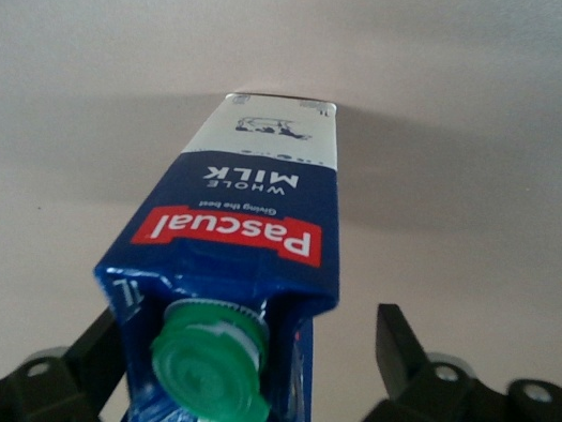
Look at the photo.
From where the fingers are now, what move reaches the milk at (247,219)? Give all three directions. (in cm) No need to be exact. 0cm to the left; 5cm up; 3cm back
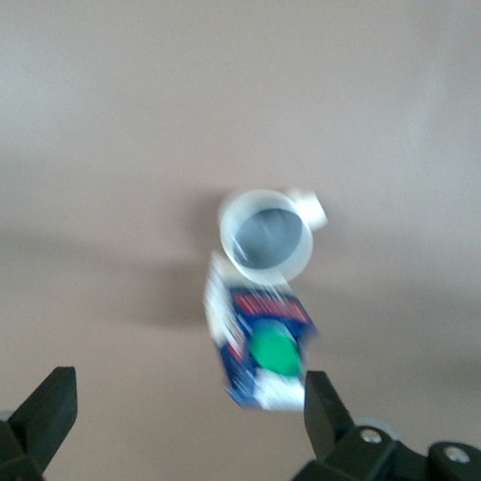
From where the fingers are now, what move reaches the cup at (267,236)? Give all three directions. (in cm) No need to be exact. 7cm to the right; 5cm up; 30cm forward
